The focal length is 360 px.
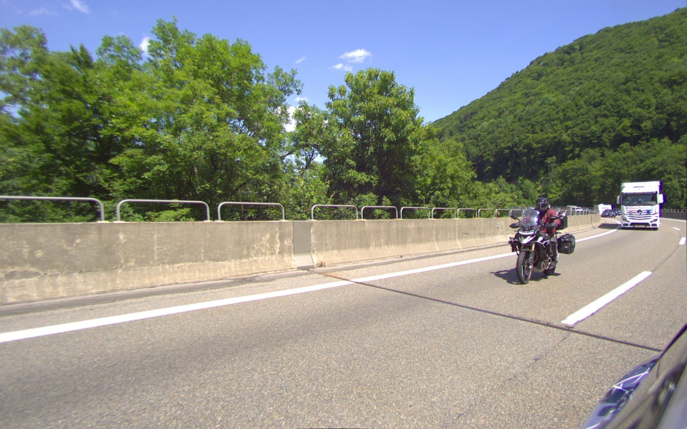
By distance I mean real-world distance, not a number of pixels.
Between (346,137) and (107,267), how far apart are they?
1193cm

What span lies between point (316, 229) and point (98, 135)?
1426 cm

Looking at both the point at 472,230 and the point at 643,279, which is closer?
the point at 643,279

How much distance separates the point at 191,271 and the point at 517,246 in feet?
22.7

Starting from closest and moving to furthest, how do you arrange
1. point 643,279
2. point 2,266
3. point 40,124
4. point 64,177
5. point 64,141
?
point 2,266 < point 643,279 < point 40,124 < point 64,141 < point 64,177

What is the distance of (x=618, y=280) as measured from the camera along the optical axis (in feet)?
24.8

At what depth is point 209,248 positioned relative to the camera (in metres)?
7.42

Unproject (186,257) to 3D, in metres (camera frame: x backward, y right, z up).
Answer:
(-7.09, -3.04, -0.91)

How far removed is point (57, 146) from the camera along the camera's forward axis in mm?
16526

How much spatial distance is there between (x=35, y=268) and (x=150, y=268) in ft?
5.42

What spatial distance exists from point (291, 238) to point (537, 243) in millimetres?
5533

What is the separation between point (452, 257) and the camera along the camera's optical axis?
443 inches

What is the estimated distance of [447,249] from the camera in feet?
42.9

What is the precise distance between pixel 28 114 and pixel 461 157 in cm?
2635

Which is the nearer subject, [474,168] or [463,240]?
[463,240]

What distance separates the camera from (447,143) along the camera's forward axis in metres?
27.6

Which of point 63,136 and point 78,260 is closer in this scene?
point 78,260

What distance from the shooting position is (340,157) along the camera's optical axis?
18.4 m

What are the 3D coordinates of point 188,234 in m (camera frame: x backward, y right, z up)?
(-7.17, -3.04, -0.47)

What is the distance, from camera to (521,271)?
731 centimetres

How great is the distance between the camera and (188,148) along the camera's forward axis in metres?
11.9

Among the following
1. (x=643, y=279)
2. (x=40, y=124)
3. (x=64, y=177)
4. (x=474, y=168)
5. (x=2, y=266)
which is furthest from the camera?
(x=474, y=168)

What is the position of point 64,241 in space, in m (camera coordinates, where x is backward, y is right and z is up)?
(-5.89, -4.55, -0.49)
